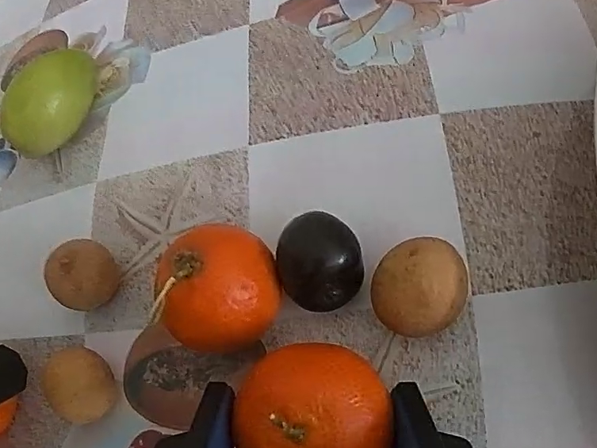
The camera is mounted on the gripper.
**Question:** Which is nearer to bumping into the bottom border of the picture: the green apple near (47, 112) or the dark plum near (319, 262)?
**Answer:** the dark plum

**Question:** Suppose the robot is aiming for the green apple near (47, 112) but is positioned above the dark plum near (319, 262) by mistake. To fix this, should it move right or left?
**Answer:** left

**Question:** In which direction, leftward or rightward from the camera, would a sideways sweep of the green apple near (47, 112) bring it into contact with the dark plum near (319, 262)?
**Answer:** rightward

